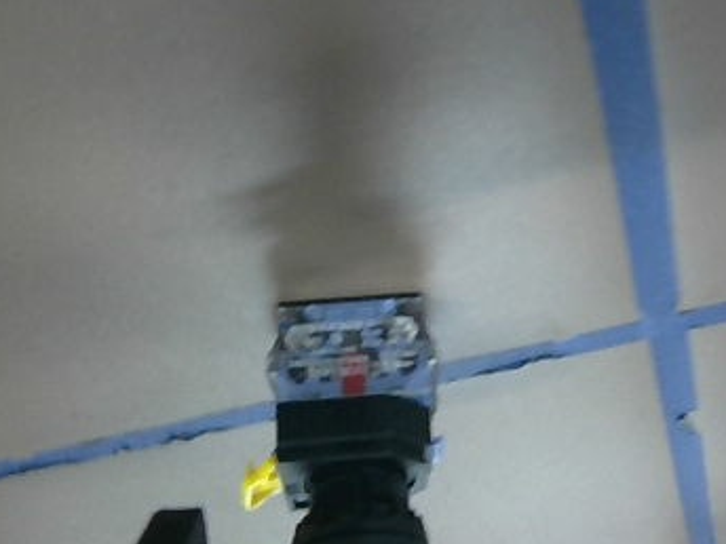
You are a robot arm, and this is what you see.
more distant of the spot at pixel <45, 405> / the spot at pixel <397, 207>: The spot at pixel <45, 405>.
more distant of the spot at pixel <41, 298> / the spot at pixel <296, 106>: The spot at pixel <41, 298>.
more distant of the spot at pixel <708, 336> / the spot at pixel <648, 154>: The spot at pixel <708, 336>.
